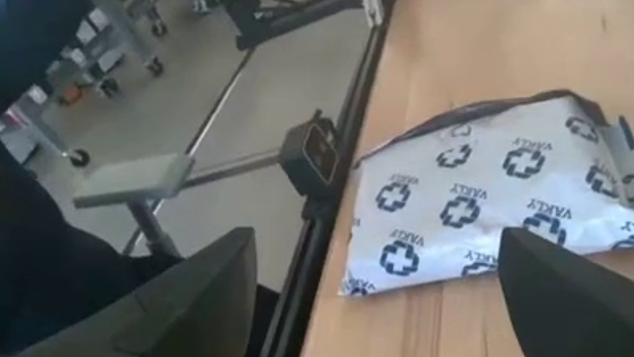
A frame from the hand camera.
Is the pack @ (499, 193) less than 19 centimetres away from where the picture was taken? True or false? False.
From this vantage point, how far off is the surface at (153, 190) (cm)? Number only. 67.1
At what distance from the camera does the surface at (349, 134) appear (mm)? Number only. 512
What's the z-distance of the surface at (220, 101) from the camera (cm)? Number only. 308.1
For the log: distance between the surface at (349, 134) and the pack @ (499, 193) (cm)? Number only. 23.4
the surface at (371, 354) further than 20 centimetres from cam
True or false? True.
